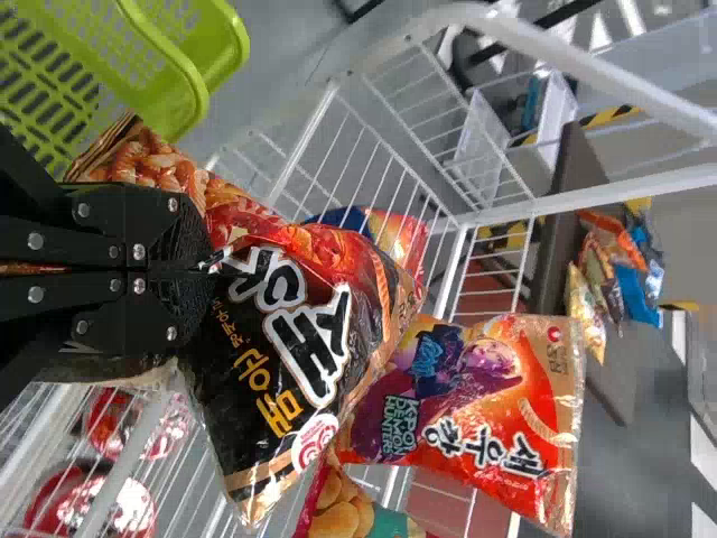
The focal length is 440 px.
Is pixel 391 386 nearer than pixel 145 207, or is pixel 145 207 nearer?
pixel 145 207

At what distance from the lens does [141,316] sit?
13.4 cm

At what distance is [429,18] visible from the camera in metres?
0.36

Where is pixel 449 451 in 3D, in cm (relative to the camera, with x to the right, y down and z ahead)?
(6.6, 14.1, 33.5)

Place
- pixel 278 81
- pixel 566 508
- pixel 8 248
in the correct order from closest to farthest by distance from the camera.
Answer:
pixel 8 248 → pixel 566 508 → pixel 278 81

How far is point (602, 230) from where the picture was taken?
4.181ft

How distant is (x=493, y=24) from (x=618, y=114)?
6.865 feet

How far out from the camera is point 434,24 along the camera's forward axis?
0.36 m

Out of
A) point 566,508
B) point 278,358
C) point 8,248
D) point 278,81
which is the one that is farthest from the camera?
point 278,81

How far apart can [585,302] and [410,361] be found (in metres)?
0.96

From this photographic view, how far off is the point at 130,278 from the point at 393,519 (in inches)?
11.48

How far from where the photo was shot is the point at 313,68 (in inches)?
65.47

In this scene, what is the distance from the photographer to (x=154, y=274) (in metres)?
0.14

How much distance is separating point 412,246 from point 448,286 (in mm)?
68

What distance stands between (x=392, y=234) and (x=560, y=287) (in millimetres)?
825

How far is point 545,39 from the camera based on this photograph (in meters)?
0.35

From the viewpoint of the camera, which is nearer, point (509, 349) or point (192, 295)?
point (192, 295)

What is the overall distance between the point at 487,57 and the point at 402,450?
251.4 cm

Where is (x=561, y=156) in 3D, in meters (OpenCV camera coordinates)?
(0.607, -0.338, 1.347)

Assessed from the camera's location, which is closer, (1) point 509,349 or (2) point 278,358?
(2) point 278,358

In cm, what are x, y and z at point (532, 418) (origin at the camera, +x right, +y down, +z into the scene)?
(12.9, 11.7, 33.6)

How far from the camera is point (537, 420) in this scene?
1.102 feet

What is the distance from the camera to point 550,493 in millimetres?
326
